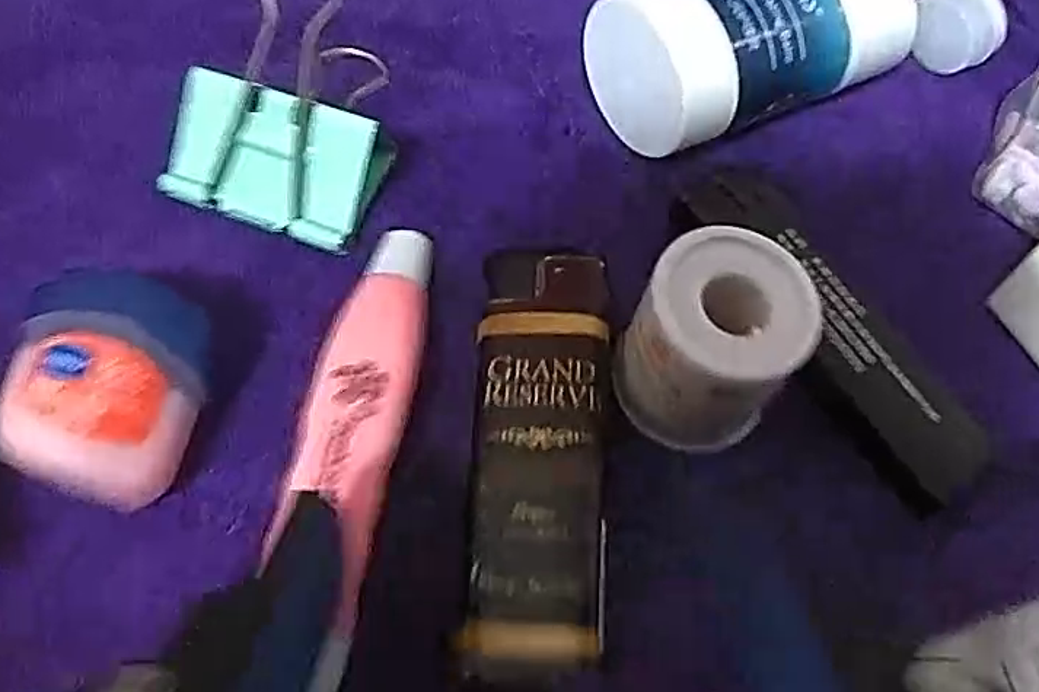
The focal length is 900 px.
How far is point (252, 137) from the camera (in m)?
0.165
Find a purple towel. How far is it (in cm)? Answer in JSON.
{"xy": [88, 32], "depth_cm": 18.5}
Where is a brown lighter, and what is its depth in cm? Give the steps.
Location: (539, 440)
Edges: (471, 467), (604, 472)
Span in pixels = sqrt((604 - 471)**2 + (472 - 467)**2) = 133 px
Physical span ~ 2.1 cm
Depth = focal length * physical span / span in pixels = 900 * 2.1 / 133 = 14.2 cm
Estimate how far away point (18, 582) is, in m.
0.127
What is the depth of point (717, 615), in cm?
14.2
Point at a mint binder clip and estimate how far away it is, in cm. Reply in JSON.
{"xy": [277, 149], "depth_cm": 16.5}
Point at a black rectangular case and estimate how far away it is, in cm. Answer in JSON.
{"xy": [860, 360], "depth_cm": 16.0}
